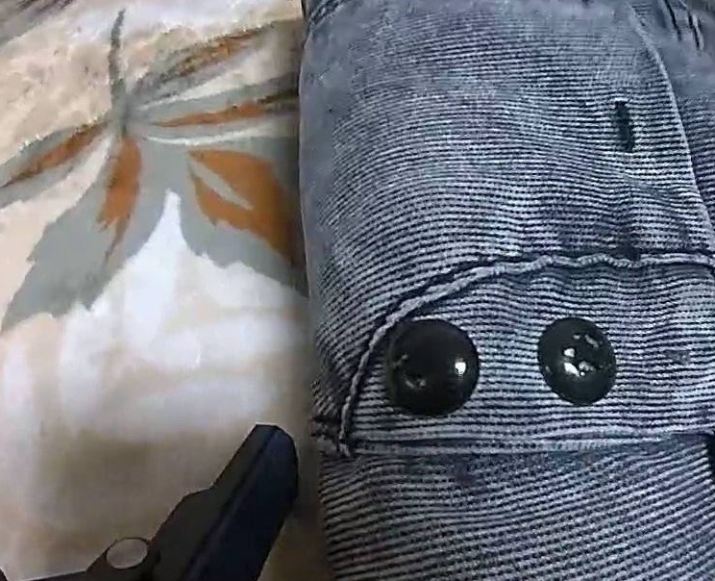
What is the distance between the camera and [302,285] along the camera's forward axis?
0.160m

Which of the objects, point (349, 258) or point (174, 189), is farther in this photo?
point (174, 189)

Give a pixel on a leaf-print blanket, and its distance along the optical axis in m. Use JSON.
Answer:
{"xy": [20, 208], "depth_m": 0.182}

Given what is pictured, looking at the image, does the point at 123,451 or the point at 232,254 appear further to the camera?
the point at 232,254

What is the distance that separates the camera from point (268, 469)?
10.4 cm

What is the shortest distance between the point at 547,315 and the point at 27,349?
0.139m

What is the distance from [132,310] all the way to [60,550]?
67 mm

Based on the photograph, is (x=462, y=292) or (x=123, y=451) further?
(x=123, y=451)

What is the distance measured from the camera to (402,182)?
0.364 feet

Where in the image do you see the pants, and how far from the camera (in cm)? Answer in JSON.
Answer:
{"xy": [511, 187], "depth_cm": 10.7}

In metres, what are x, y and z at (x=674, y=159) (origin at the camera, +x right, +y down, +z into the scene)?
(0.069, -0.029, 0.114)

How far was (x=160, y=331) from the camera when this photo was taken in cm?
15.2

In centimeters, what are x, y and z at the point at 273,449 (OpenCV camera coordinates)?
(-1.7, 2.9, 10.7)

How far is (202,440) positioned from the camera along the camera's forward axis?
13.4 centimetres

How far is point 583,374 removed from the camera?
0.092m

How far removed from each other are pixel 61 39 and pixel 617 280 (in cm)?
26.6

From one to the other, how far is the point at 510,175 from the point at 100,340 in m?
0.114

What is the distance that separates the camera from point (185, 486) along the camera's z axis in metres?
0.127

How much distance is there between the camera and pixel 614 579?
7.7 centimetres
